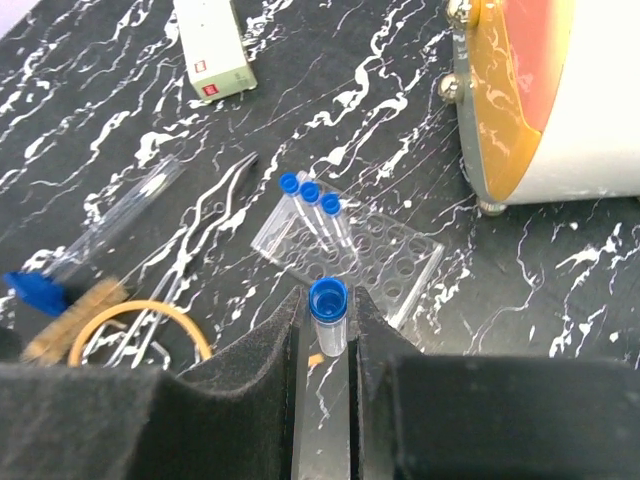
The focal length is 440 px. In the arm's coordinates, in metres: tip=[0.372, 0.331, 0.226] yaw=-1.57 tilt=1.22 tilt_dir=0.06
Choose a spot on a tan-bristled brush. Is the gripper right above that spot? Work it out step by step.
Tan-bristled brush: at (48, 347)
Spot straight below the gripper: (327, 295)
Offset right in the picture ≈ -0.272 m
Offset up in the picture ≈ 0.007 m, ignoring height (the point only appears below the landing spot because of the viewpoint)
Picture right, in the arm's axes = (cos(yaw), sin(yaw)) = (cos(-1.57), sin(-1.57)) = (0.001, -1.000)
Picture up, in the arm's axes = (-sin(yaw), cos(yaw)) = (1.000, 0.001)
Move = offset right × picture right + offset up × picture up = -0.272 × (0.001, -1.000) + 0.007 × (1.000, 0.001) = (0.007, 0.272) m
Target = tip + move = (0.372, 0.331) + (0.007, 0.272) = (0.379, 0.603) m
Length of the move = √(0.007² + 0.272²) = 0.272 m
Lined up (within 0.02 m)? 0.272 ≥ 0.02, so no
